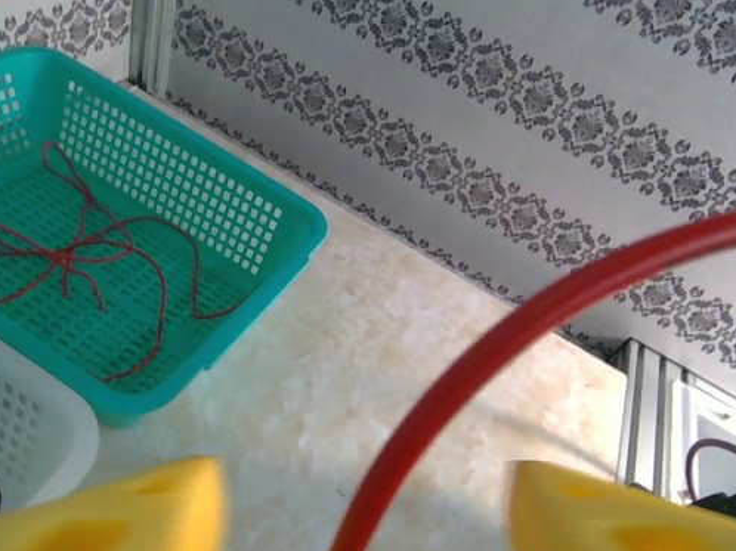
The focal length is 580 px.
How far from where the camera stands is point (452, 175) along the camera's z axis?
708 mm

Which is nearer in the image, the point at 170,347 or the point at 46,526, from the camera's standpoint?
the point at 46,526

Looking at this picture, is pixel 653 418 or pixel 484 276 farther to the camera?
pixel 484 276

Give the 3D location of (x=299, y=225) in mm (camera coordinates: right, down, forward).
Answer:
(-62, -45, 526)

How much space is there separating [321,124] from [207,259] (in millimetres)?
265

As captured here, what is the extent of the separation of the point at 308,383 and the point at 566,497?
459 millimetres

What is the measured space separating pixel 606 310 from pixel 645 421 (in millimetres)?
144

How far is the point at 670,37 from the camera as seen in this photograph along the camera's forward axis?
1.769 ft

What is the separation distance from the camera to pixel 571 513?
0.239ft

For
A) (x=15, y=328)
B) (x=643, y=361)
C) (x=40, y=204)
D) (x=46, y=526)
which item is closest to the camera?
(x=46, y=526)

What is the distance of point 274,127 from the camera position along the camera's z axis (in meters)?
0.78

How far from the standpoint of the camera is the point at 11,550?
0.207 ft

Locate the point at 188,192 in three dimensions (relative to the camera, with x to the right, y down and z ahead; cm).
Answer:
(-17.4, -8.0, 56.0)

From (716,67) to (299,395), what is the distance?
48.7 cm

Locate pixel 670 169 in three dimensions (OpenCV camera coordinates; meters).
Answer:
(0.313, -0.110, 0.603)

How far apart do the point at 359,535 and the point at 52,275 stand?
0.51 metres

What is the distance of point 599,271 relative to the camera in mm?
73

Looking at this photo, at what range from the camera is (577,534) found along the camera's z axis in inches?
2.68

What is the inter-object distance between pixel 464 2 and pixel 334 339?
1.205ft

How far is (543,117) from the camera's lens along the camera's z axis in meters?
0.63

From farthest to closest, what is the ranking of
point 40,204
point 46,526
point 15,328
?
point 40,204
point 15,328
point 46,526

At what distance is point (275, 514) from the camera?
43.5cm

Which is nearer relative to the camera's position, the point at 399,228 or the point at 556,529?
the point at 556,529
